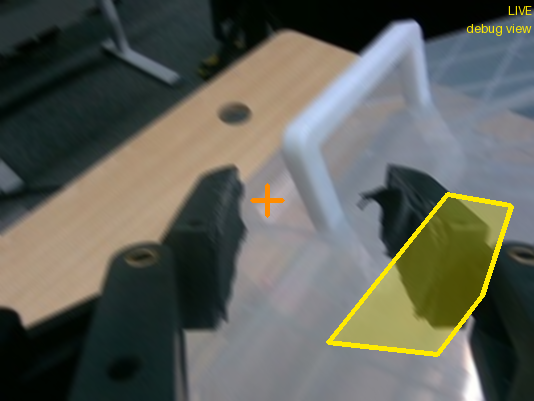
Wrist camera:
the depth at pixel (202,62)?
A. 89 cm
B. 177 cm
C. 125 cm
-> B
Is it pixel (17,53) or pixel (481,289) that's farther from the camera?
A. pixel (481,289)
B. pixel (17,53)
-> B
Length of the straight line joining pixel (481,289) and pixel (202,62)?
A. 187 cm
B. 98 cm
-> A
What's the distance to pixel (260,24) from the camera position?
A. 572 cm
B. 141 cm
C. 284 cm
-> B
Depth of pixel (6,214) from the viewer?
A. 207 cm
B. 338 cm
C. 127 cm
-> C
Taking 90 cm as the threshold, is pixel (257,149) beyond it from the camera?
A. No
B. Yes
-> A
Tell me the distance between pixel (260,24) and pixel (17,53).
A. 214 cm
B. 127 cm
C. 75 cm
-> B
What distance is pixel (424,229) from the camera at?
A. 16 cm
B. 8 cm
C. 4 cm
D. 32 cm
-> B
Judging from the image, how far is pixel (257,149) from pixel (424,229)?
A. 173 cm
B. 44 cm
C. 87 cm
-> B
